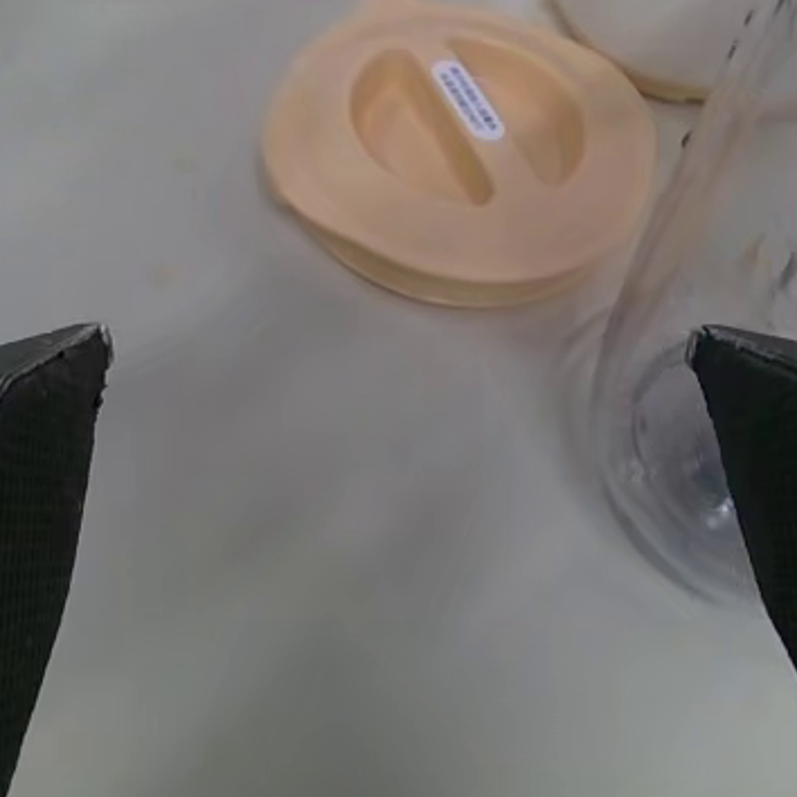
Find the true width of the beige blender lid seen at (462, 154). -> 13.0 cm
